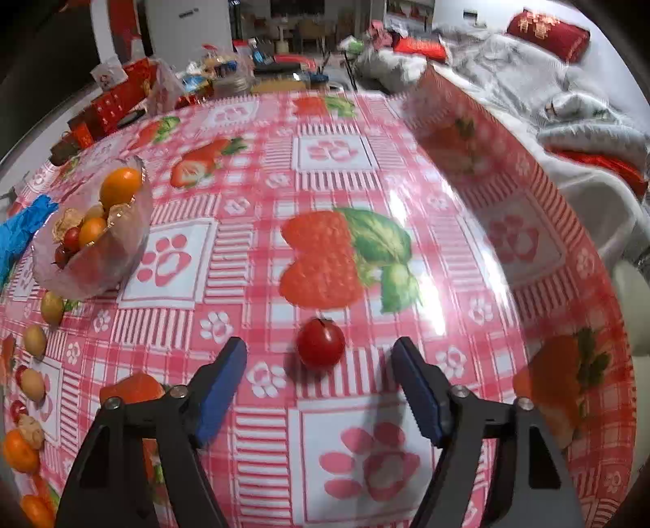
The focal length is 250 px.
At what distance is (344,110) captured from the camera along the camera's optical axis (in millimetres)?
278

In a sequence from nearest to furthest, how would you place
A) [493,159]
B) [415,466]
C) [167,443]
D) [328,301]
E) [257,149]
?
[167,443] < [415,466] < [328,301] < [493,159] < [257,149]

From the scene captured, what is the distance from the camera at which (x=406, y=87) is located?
1.05m

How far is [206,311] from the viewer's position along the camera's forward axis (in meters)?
0.14

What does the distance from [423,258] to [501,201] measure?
97 mm

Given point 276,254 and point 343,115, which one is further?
point 343,115

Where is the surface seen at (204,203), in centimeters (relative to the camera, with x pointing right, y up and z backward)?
(-9.3, 6.1, -18.4)

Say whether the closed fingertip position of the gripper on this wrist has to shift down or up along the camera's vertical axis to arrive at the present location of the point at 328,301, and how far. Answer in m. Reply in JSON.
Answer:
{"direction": "up", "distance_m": 0.023}

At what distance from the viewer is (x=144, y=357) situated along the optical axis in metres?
0.12

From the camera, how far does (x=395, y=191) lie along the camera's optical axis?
0.621 ft

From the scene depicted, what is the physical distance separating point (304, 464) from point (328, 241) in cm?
13.2

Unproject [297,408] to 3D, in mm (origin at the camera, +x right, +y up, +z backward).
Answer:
(-10, -64, -110)

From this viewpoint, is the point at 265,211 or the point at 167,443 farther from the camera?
the point at 265,211

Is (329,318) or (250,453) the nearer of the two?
(250,453)

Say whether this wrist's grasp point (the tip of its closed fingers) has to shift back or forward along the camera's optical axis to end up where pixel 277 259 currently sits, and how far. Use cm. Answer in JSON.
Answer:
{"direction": "forward", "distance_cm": 2.6}

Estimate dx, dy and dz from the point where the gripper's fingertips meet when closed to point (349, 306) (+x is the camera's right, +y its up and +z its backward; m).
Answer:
(0.016, 0.021, -0.010)

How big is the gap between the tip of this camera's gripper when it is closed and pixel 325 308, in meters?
0.02

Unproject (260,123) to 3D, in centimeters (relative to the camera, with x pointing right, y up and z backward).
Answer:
(-7.2, 18.9, -25.9)

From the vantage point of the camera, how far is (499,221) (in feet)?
0.51

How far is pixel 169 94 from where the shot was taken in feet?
1.31

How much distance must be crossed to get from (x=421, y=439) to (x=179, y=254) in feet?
0.62

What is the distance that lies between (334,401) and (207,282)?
10.3 cm

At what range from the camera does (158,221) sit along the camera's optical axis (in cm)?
17.5

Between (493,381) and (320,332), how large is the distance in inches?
4.25

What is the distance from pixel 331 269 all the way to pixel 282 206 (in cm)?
6.6

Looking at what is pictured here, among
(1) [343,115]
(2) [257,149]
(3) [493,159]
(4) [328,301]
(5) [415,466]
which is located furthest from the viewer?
(1) [343,115]

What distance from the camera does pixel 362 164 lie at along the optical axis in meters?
0.21
